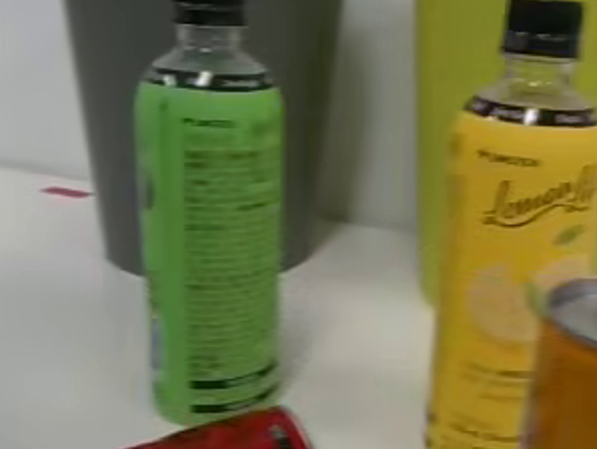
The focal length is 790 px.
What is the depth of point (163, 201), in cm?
33.8
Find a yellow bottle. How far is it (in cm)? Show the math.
Location: (527, 171)
Opposite edges: (445, 237), (590, 254)
Apparent size = sqrt((590 - 445)^2 + (254 - 237)^2) = 146 px
Physical size: about 5.8 cm
Distance = focal length * physical size / apparent size = 790 * 5.8 / 146 = 31.4 cm
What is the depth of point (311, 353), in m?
0.458
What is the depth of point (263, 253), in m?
0.358
